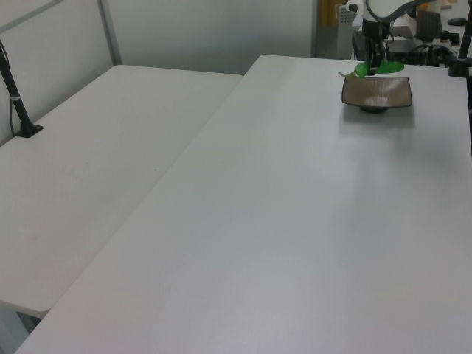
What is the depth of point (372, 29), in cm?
125.0
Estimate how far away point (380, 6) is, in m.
1.074
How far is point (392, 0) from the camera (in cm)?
105.1
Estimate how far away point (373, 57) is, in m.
1.280
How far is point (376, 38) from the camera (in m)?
1.266
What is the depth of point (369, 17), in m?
1.225
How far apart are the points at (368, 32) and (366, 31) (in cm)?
0.5
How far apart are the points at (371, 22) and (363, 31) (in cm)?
3.4
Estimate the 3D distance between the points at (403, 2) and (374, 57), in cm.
24.6
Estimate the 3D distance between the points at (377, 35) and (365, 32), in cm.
3.6
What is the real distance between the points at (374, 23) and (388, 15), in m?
0.169
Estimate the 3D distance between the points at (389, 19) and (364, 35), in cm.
19.0
